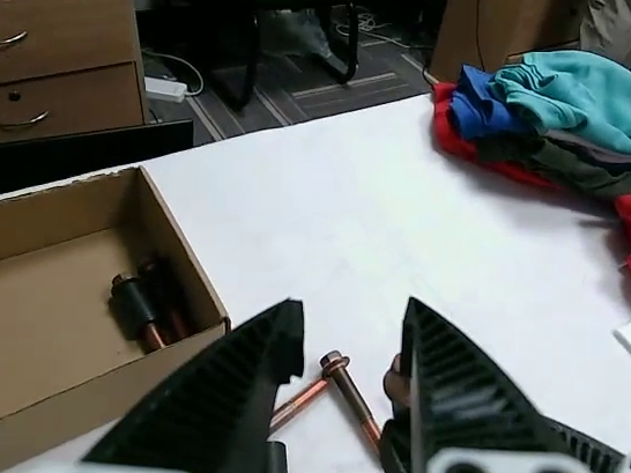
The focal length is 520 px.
farther item, the spot at [180, 1] vs the loose bolt at [353, 399] ... The spot at [180, 1].
farther item, the spot at [254, 224] vs the spot at [45, 408] ... The spot at [254, 224].
farther item, the spot at [253, 109] vs the spot at [541, 145] ... The spot at [253, 109].
farther item, the spot at [536, 14] vs the spot at [464, 422] ... The spot at [536, 14].
distance between the loose bolt at [353, 399] and the spot at [464, 422] ... 22.5 centimeters.
